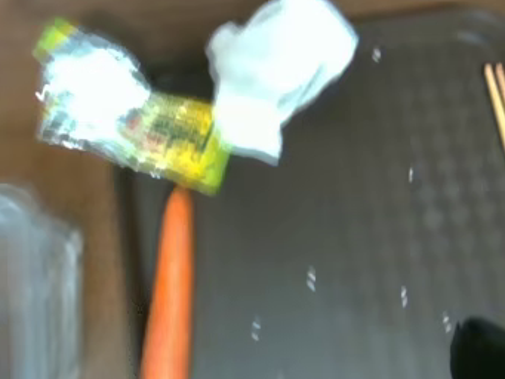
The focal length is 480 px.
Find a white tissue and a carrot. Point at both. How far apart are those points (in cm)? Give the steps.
White tissue: at (277, 56), depth ≈ 32.6 cm
Carrot: at (166, 353), depth ≈ 28.9 cm
Difference in the image plane ≈ 20.0 cm
Depth difference = 32.6 - 28.9 = 3.7 cm
Total distance = √(difference in the image plane² + depth difference²) = √(20.0² + 3.7²) = 20.3 cm
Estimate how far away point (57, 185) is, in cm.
34.3
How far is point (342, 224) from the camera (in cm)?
32.5
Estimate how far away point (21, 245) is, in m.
0.24
